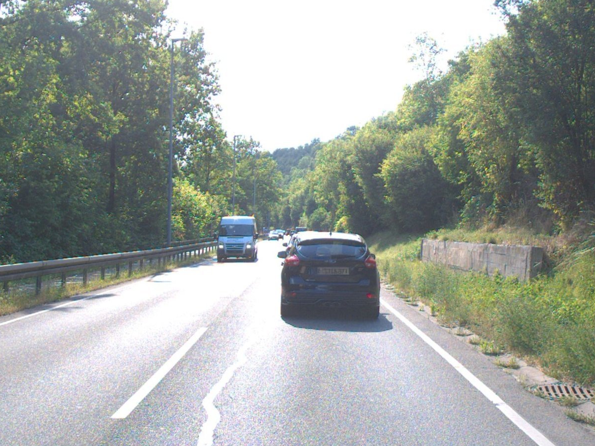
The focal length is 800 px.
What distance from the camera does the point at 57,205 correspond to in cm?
2894

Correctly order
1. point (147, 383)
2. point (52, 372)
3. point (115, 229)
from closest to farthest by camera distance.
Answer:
point (147, 383)
point (52, 372)
point (115, 229)

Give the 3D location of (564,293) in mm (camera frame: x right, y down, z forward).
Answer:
(4525, 1149, 13423)

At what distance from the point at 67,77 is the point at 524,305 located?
2157cm

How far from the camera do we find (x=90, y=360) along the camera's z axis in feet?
30.9

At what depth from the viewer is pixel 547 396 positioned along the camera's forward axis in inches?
293

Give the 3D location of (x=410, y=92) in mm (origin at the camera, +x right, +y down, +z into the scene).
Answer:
(7341, -8049, 51761)

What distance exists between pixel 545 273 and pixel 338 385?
963 centimetres

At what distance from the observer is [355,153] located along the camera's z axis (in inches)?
2159

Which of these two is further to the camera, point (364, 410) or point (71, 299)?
point (71, 299)

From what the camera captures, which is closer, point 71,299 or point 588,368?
point 588,368

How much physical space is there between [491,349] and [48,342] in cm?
592

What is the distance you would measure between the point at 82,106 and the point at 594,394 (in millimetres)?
27787

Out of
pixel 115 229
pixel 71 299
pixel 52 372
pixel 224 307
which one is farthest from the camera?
pixel 115 229

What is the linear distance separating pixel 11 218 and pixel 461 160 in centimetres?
1850

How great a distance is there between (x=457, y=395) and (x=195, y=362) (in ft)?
10.1

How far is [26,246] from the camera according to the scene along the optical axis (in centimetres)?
2720

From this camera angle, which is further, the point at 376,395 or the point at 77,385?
the point at 77,385

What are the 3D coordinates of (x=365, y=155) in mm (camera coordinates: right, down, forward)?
(4522, -4277, 53280)

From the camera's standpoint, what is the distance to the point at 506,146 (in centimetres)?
2581

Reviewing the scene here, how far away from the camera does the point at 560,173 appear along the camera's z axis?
19213mm

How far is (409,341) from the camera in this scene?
11.1m

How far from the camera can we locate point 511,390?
25.1 ft
